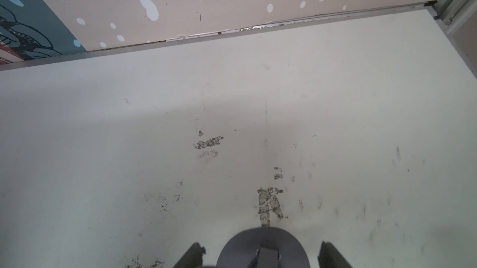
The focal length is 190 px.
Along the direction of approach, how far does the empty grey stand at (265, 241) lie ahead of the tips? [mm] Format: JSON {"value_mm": 51}
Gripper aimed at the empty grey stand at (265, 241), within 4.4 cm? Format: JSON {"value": false}
